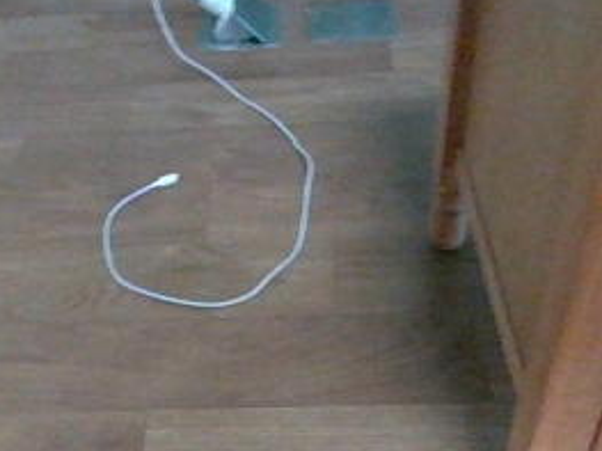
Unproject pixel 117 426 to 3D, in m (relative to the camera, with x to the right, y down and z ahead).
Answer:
(-0.164, 0.180, 0.796)

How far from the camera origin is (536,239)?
0.583 metres

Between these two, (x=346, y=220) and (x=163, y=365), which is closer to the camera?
(x=163, y=365)

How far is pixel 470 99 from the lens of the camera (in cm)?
82.6

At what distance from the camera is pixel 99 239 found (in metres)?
1.007

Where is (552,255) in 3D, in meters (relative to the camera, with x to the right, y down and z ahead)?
(0.137, 0.018, 0.520)

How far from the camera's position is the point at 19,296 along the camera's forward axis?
36.86 inches

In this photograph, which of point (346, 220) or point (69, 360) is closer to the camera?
point (69, 360)

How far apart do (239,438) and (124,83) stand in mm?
646

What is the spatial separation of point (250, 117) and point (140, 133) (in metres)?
0.141

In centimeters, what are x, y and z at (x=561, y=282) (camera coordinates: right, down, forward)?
(13.7, 3.2, 50.3)

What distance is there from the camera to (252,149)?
113.2 centimetres

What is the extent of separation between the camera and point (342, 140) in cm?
113.7

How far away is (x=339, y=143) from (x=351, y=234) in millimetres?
172

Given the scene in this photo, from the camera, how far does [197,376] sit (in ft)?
2.763

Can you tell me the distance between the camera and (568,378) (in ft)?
1.738

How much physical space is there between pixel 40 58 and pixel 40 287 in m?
0.510

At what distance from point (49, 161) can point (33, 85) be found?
194mm

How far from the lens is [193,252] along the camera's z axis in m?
0.985

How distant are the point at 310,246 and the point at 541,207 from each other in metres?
0.440
